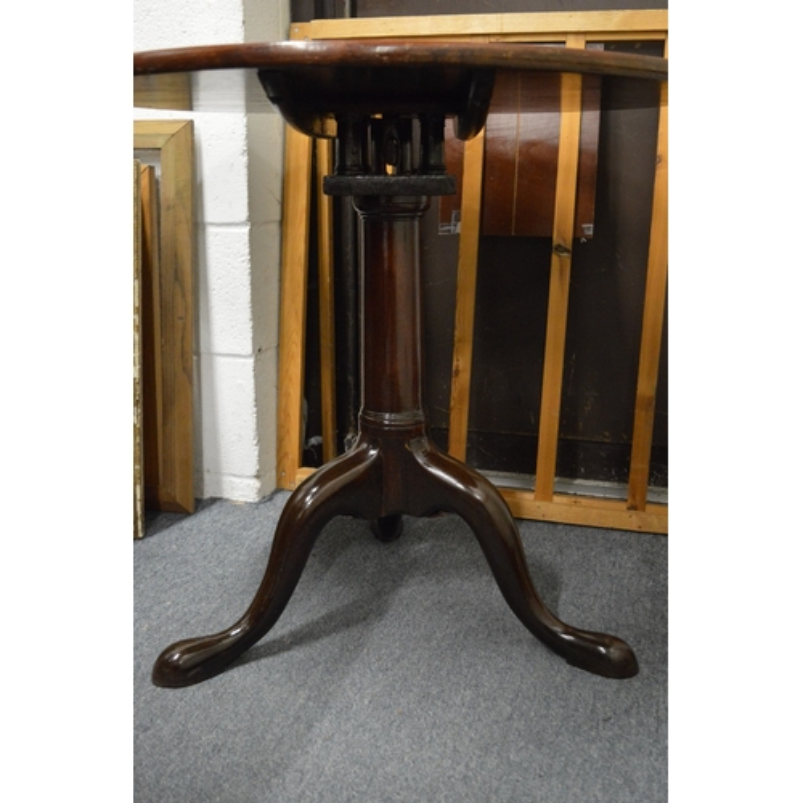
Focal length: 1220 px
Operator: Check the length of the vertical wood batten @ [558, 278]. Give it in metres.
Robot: The overall length of the vertical wood batten @ [558, 278] works out to 0.78 m.
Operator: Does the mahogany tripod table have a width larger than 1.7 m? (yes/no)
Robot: No.
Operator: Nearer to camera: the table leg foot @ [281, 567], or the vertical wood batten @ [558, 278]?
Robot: Between the table leg foot @ [281, 567] and the vertical wood batten @ [558, 278], the one closer to the camera is the table leg foot.
